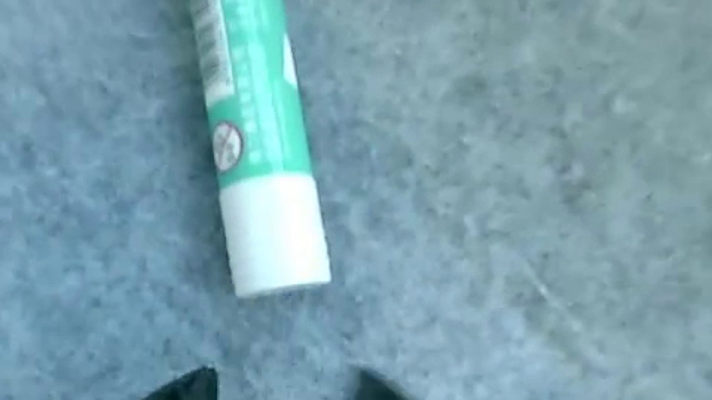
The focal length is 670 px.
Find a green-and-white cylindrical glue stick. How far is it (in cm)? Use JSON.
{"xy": [250, 98], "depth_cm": 13.0}
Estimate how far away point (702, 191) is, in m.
0.151
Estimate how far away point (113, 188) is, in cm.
14.6
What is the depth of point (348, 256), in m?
0.146
